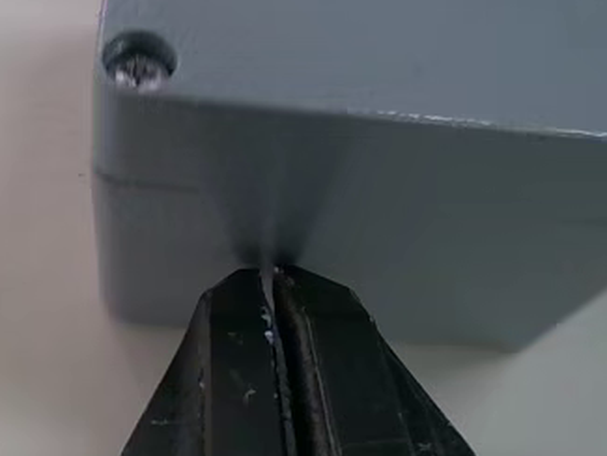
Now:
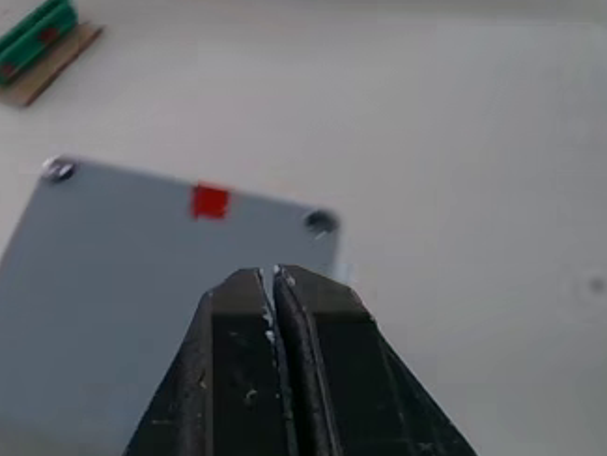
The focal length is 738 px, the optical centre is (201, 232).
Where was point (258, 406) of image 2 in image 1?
on the gripper
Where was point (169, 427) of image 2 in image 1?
on the gripper
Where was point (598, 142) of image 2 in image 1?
out of view
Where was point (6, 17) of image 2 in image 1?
out of view
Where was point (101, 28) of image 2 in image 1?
out of view
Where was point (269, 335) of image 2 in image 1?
on the gripper
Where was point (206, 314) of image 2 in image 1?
on the gripper
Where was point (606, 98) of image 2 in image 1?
out of view
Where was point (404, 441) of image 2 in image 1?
on the gripper
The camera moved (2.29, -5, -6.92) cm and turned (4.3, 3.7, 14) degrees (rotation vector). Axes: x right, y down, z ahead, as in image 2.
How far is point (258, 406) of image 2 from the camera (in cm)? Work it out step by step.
Same point in image 1: it moves with the camera, so can't triangulate
Depth by eye ≈ 6.6 cm
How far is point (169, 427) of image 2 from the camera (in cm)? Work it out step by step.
Same point in image 1: it moves with the camera, so can't triangulate
Depth by eye ≈ 6.7 cm
